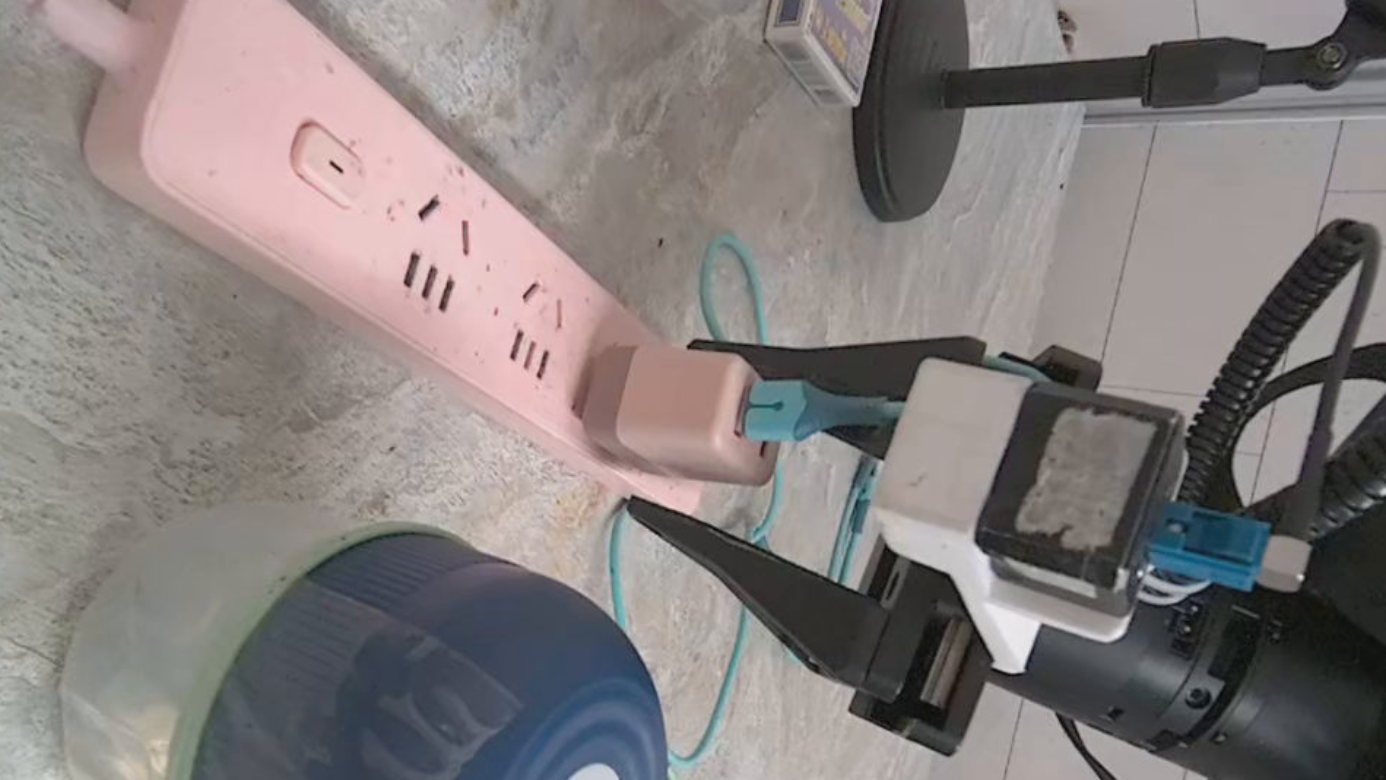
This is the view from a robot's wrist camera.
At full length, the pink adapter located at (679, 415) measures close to 0.048 m.
